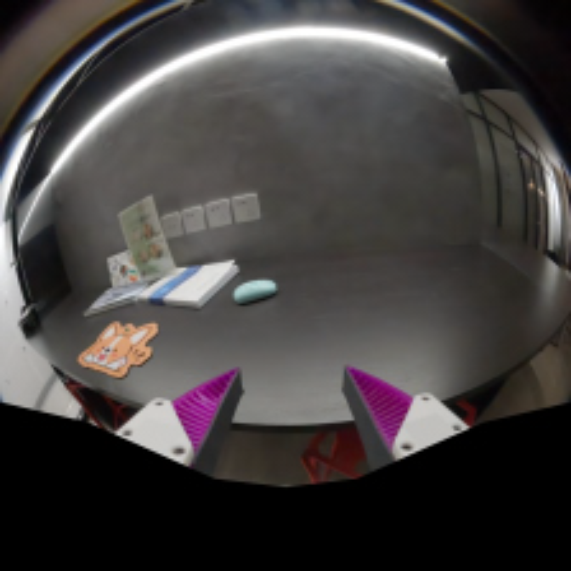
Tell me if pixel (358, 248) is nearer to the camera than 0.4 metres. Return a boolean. False
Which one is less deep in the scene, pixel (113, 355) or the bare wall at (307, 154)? Pixel (113, 355)
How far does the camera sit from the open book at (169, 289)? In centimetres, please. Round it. 63 centimetres
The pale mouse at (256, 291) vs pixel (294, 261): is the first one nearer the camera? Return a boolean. True
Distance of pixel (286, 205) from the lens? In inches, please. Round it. 28 inches
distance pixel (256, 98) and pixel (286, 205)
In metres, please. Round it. 0.41 metres
